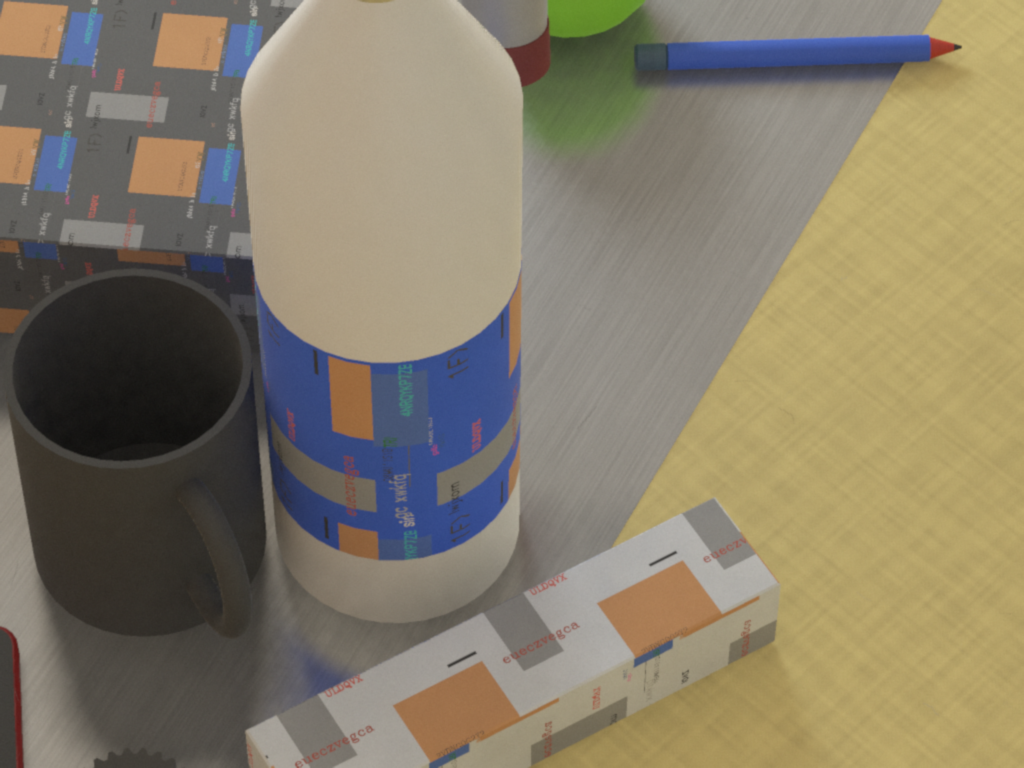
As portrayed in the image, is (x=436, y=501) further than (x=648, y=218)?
No

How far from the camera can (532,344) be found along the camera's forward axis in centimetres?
143.7

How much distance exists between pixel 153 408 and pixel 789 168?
272mm

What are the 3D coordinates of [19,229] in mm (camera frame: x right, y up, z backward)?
(-178, 56, -1395)

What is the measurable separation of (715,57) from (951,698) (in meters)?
0.30

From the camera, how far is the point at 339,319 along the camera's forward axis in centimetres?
122.4

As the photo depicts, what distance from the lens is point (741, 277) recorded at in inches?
57.32

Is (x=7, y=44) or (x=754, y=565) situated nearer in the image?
(x=754, y=565)

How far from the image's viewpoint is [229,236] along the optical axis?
1393mm

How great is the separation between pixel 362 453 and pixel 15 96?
239 millimetres

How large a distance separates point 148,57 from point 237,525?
0.20m

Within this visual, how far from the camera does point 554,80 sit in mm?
1513

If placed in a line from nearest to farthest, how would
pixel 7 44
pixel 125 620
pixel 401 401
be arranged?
1. pixel 401 401
2. pixel 125 620
3. pixel 7 44

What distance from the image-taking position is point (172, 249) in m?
1.39

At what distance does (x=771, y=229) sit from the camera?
1.47m

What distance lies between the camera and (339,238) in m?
1.19

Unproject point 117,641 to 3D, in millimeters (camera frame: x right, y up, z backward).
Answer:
(-139, -91, -1360)

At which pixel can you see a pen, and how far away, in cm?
(789, 52), 151.0 cm
